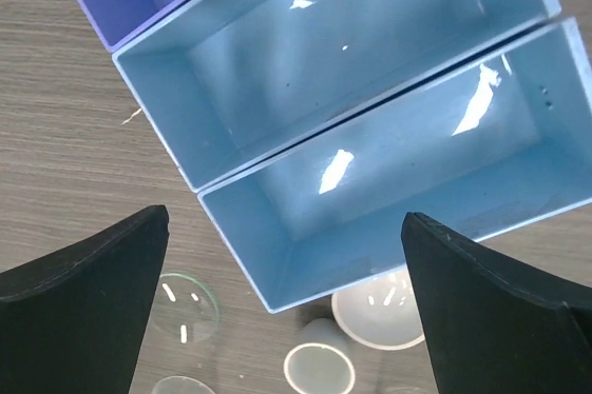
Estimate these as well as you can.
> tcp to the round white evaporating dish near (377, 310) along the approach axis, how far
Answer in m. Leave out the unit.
0.020
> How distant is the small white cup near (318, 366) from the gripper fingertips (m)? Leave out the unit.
0.165
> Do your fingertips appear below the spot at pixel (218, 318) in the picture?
no
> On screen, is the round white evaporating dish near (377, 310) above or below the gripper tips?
below
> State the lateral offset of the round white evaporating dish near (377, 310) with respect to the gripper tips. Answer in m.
0.058 to the right
